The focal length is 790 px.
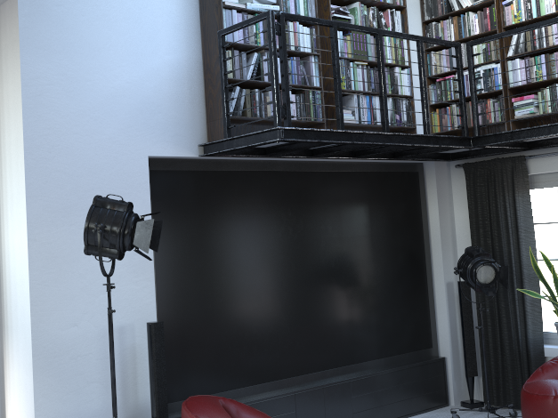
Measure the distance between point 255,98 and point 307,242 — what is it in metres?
1.47

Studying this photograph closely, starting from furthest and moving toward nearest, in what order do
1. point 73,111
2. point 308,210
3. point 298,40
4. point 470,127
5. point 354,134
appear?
point 470,127 > point 308,210 > point 298,40 > point 354,134 > point 73,111

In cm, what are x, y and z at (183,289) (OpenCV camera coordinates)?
(-74, 62, 610)

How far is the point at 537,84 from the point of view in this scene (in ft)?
23.7

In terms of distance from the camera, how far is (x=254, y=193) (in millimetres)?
6624

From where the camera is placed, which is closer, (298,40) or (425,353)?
(298,40)

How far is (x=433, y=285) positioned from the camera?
8.11m

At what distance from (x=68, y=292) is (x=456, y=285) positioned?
14.1 feet

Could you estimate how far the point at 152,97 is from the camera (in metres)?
5.88

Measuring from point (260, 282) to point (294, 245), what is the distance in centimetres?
50

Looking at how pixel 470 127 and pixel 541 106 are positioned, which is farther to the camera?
pixel 470 127

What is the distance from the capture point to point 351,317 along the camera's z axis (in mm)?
7286

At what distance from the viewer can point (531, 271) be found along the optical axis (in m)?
7.48

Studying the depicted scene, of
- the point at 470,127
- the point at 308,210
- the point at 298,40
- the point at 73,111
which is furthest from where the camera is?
the point at 470,127

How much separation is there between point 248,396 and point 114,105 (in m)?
2.58

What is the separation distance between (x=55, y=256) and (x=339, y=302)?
9.37 ft

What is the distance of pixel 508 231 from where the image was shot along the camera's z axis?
7633 millimetres

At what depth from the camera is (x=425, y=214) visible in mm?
8085

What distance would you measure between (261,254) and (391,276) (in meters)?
1.63

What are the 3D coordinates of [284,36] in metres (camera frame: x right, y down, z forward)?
(0.04, -1.23, 5.55)

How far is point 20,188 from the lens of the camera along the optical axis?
17.2 ft

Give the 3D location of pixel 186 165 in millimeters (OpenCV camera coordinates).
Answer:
(-730, -341, 6182)

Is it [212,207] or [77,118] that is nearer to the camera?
[77,118]
